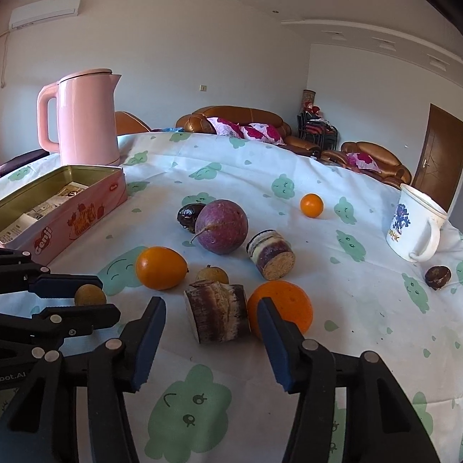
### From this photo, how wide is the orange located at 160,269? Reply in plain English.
Something like 40 millimetres.

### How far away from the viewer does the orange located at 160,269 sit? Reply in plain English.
163 millimetres, roughly.

